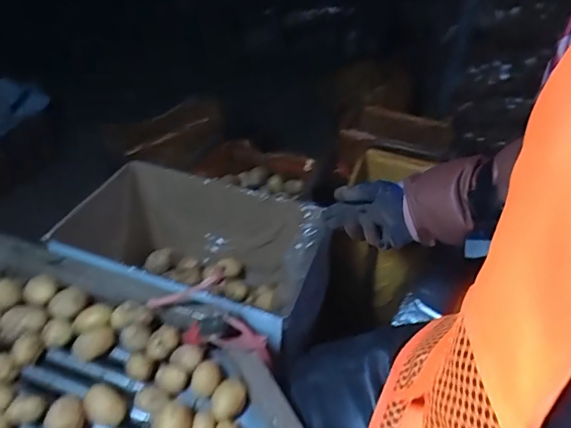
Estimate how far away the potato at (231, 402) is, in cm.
53.0
